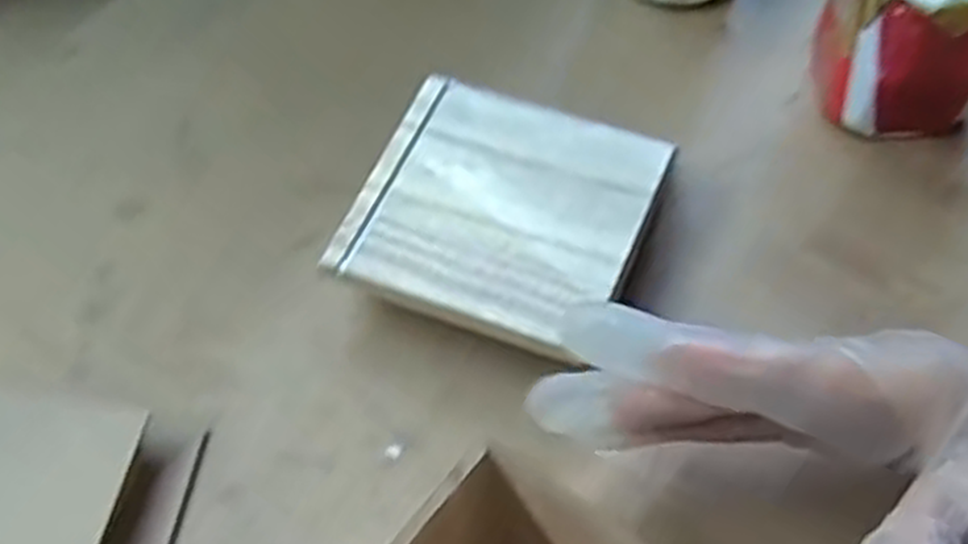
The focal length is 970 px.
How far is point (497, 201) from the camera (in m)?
0.38
